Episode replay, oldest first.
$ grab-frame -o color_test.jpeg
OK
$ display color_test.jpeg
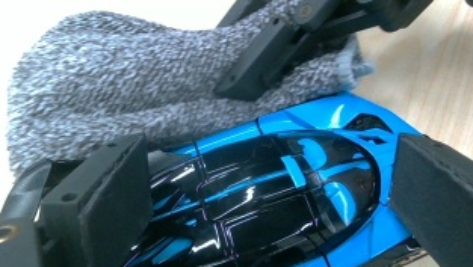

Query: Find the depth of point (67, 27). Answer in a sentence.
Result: Measured from the camera, point (67, 27) is 137 millimetres away.
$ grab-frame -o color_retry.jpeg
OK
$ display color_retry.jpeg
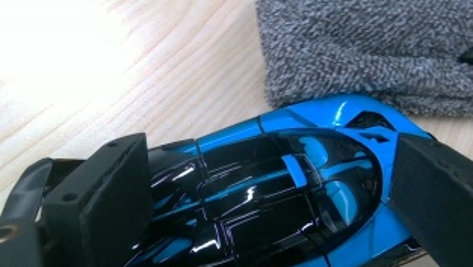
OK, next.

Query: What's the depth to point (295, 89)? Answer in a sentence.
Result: Measured from the camera, point (295, 89) is 131 millimetres away.
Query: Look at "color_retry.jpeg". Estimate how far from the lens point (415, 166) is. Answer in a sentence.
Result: Point (415, 166) sits 80 millimetres from the camera.
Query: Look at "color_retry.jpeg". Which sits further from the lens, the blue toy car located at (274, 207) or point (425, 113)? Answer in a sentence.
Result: Of point (425, 113) and the blue toy car located at (274, 207), the camera is farther from point (425, 113).
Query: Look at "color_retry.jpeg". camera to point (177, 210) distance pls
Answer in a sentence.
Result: The camera sees point (177, 210) at a depth of 87 millimetres.
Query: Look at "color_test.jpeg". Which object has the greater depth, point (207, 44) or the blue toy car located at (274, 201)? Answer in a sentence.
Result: Of point (207, 44) and the blue toy car located at (274, 201), the more remote from the camera is point (207, 44).
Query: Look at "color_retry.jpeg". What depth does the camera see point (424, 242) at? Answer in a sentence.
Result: Point (424, 242) is at a depth of 78 millimetres.
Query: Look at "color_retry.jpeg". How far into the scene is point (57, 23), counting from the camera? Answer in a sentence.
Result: From where the picture was taken, point (57, 23) is about 204 millimetres away.
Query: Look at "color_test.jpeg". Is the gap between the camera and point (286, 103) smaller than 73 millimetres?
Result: No
